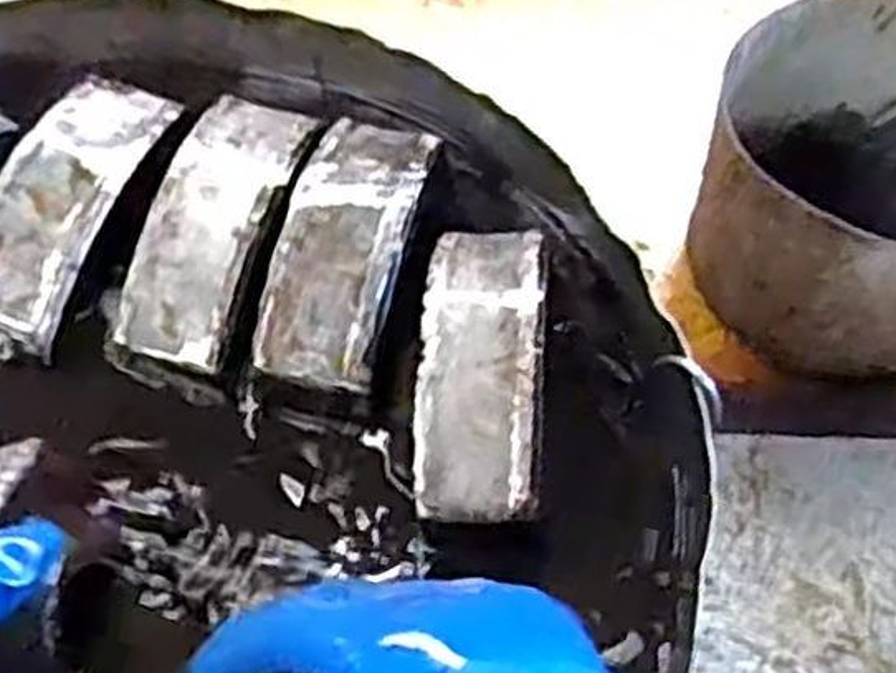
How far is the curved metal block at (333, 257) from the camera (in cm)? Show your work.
Endpoints: (375, 127), (303, 389)
Actual size ≈ 13.9 cm
Size in pixels = √((375 − 303)² + (389 − 127)²) = 272 px
Focal length ≈ 1180 px
Distance from the camera = focal length × actual size ÷ size in pixels = 1180 × 13.9 ÷ 272 = 60.3 cm
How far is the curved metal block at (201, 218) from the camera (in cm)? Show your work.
Endpoints: (260, 105), (156, 361)
Actual size ≈ 14.4 cm
Size in pixels = √((260 − 156)² + (361 − 105)²) = 276 px
Distance from the camera = focal length × actual size ÷ size in pixels = 1180 × 14.4 ÷ 276 = 61.6 cm
